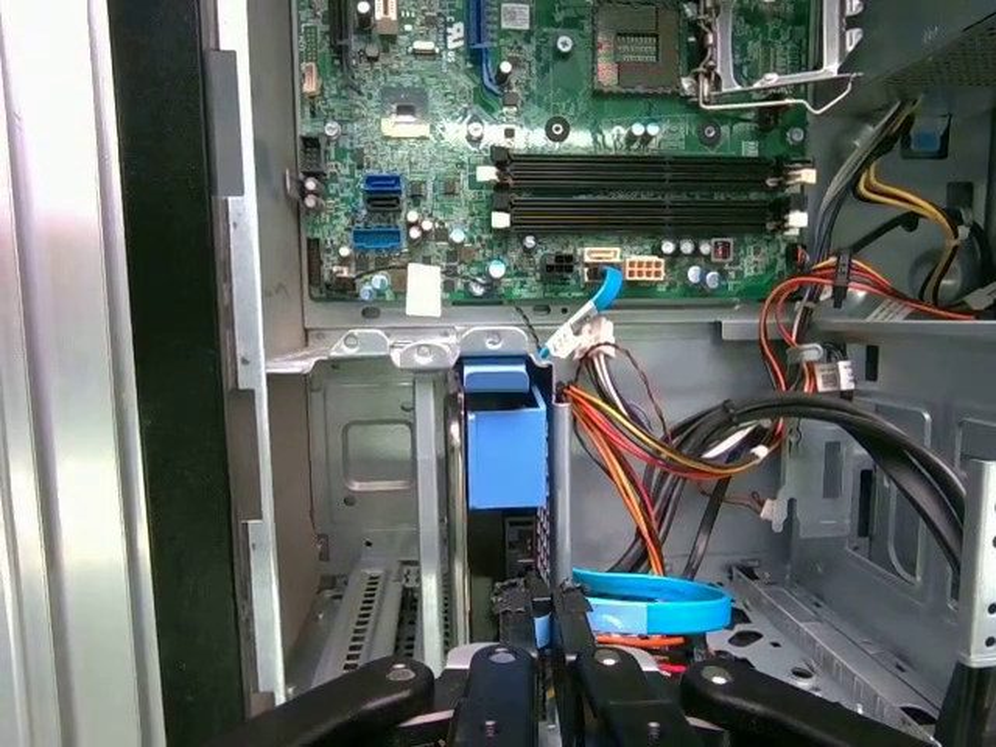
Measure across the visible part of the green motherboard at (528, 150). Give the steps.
Real span ≈ 24.7 cm
Endpoints: (301, 150), (803, 150)
Span in the image = 803 - 301 = 502 px
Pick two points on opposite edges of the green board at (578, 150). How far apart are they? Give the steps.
Real span ≈ 23.8 cm
Endpoints: (322, 150), (803, 150)
Span in the image = 803 - 322 = 481 px
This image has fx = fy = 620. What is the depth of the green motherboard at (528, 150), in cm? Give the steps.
Distance = focal length × real span / span in the image = 620 × 24.7 / 502 = 30.5 cm
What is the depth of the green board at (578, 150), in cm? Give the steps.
Distance = focal length × real span / span in the image = 620 × 23.8 / 481 = 30.7 cm
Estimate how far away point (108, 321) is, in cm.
30.7
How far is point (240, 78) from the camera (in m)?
0.141
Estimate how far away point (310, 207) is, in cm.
28.4
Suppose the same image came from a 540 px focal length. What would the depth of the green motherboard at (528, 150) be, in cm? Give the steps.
Distance = focal length × real span / span in the image = 540 × 24.7 / 502 = 26.6 cm
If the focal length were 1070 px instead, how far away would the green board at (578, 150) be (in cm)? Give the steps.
Distance = focal length × real span / span in the image = 1070 × 23.8 / 481 = 52.9 cm
